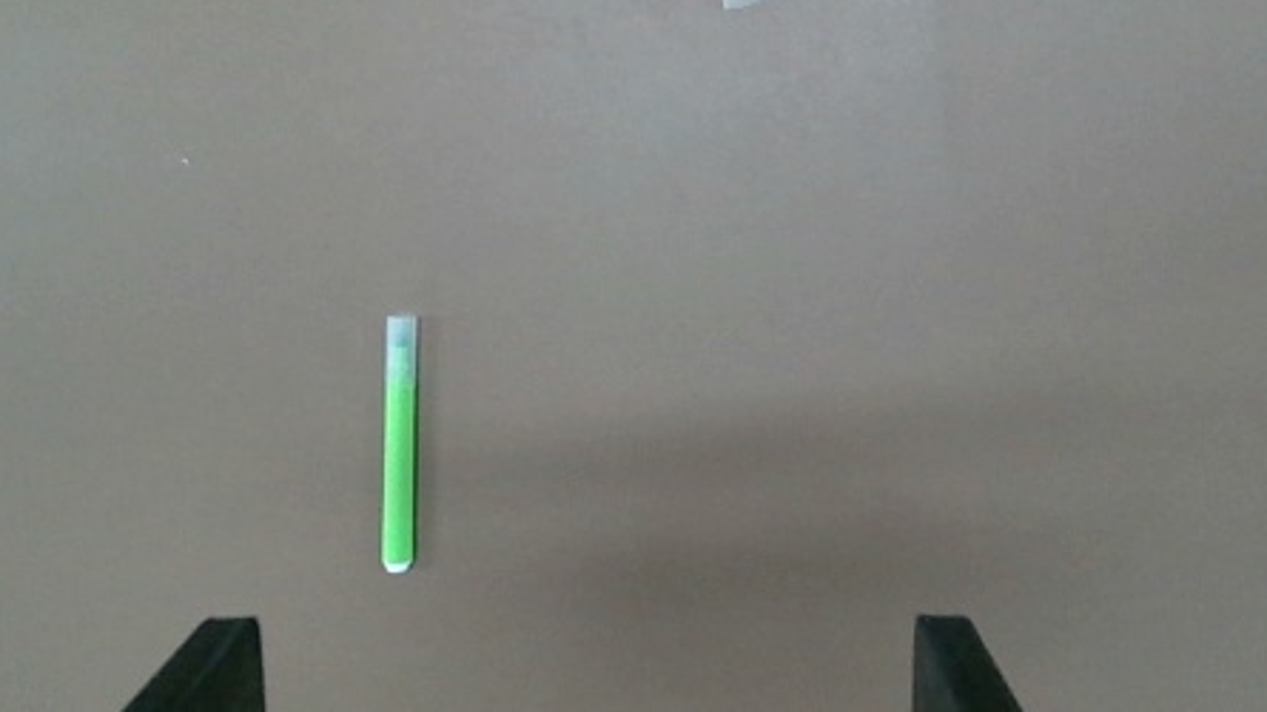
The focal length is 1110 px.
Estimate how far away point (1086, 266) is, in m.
0.53
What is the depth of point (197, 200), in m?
0.57
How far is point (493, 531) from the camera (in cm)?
56.5
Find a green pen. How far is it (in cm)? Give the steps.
Location: (402, 326)
Endpoints: (398, 571), (403, 317)
Apparent size = sqrt((403 - 398)**2 + (571 - 317)**2) = 254 px
Actual size ~ 13.1 cm
Distance from the camera = focal length * actual size / apparent size = 1110 * 13.1 / 254 = 57.2 cm
